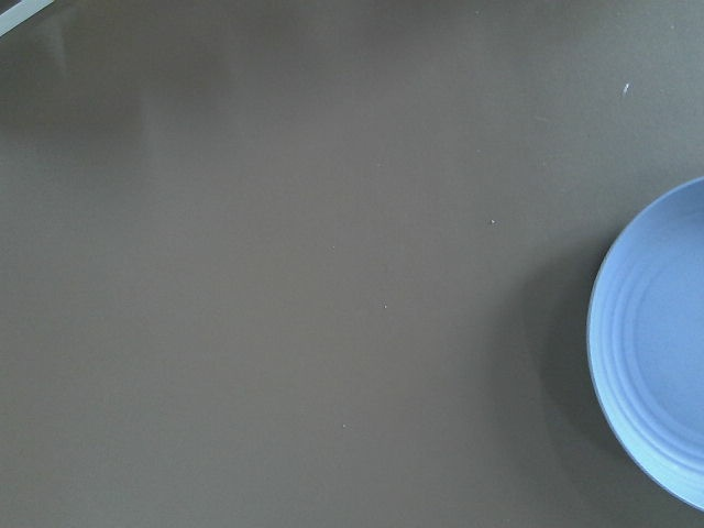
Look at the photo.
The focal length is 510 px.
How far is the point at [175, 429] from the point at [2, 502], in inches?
4.9 inches
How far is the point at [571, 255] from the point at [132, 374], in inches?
12.3 inches
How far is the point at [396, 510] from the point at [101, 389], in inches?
8.4 inches
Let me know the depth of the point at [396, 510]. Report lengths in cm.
33.9 centimeters
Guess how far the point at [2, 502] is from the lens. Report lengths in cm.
33.7 centimeters
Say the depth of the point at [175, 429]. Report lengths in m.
0.342 meters
